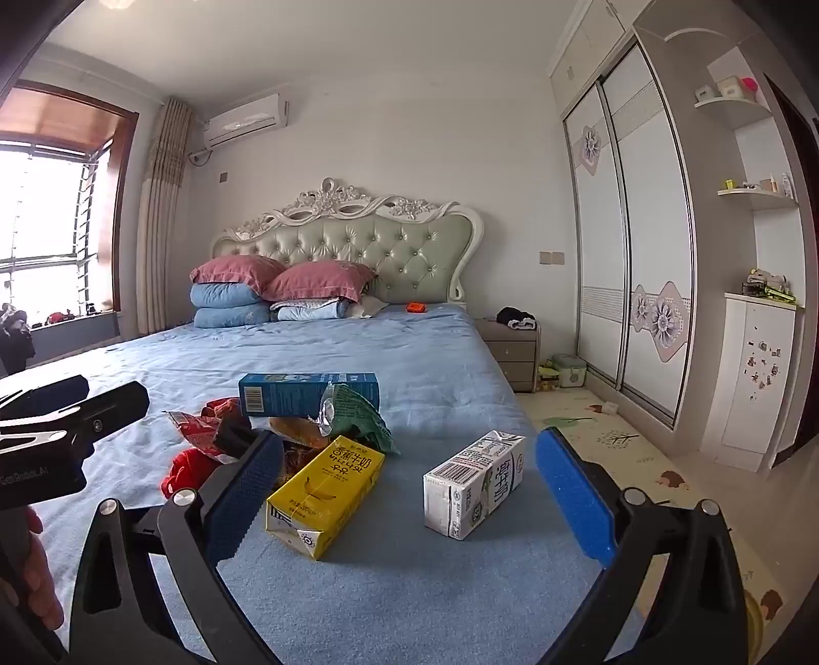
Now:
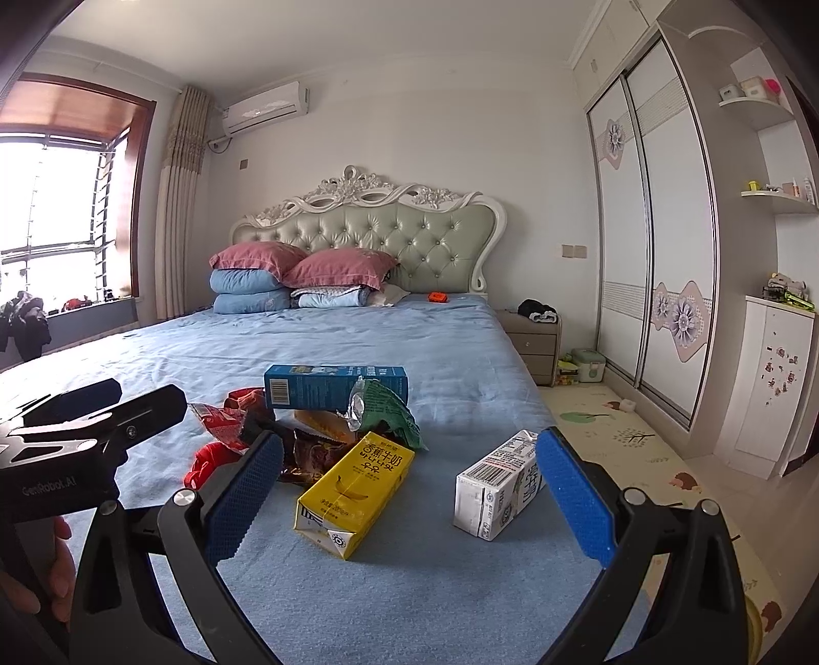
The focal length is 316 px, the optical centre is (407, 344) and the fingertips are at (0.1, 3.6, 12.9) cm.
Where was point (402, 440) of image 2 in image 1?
[374, 444]
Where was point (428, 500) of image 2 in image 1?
[400, 501]
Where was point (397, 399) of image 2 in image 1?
[367, 404]
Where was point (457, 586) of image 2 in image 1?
[428, 585]
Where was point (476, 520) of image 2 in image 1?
[445, 519]
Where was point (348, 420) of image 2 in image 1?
[319, 425]
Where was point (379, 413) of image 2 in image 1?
[349, 418]
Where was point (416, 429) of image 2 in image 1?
[387, 433]
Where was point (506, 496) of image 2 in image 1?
[474, 494]
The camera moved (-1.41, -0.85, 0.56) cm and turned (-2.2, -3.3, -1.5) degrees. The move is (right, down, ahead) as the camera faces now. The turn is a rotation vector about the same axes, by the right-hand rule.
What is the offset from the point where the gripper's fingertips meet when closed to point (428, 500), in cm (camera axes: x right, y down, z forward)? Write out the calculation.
Same point in image 1: (400, 501)
Lens distortion: too large to triangulate
Estimated depth ≈ 25.9 cm
Right of the camera ≈ 1.9 cm
Down from the camera ≈ 14.0 cm
Offset = (right, down, depth) − fingertips = (1.9, 14.0, 25.9) − (0.1, 3.6, 12.9) = (1.8, 10.4, 13.0) cm
Between the fingers? no
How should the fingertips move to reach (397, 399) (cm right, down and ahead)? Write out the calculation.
Same point in image 1: (367, 404)
Lens distortion: small
With the camera's turn undone = (367, 404) rotated by (2.2, 3.3, 1.5) degrees = (384, 390)
Parallax in x = 384 − 397 = -13 px
Pixels from centre = 384 − 407 = -23 px
Depth = (focal length × move right − pixels from centre × move ahead) ÷ parallax = (316 × (-1.41) − (-23) × 0.56) ÷ (-13) = (-445.56 − (-12.88)) ÷ (-13) = -432.68 ÷ (-13) = 33.3 cm
Right of the camera = (x − centre x) × depth ÷ focal length = (397 − 407) × 33.3 ÷ 316 = -1.1 cm
Down from the camera = (y − centre y) × depth ÷ focal length = (399 − 344) × 33.3 ÷ 316 = 5.8 cm
Offset = (right, down, depth) − fingertips = (-1.1, 5.8, 33.3) − (0.1, 3.6, 12.9) = (-1.2, 2.2, 20.4) cm
Between the fingers? no
